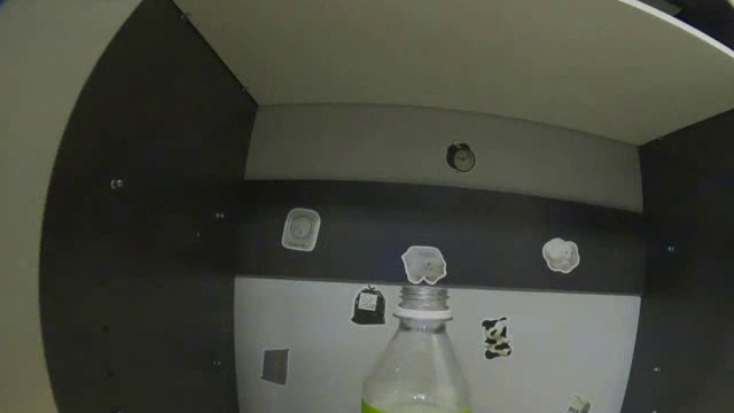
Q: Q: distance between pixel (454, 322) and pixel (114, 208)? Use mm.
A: 323 mm
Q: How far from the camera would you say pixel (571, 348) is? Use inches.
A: 13.1 in
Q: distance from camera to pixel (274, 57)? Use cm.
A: 31.5 cm
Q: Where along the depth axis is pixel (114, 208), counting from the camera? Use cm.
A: 17.8 cm
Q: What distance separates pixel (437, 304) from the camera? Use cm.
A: 18.4 cm
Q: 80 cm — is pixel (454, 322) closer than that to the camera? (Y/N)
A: Y
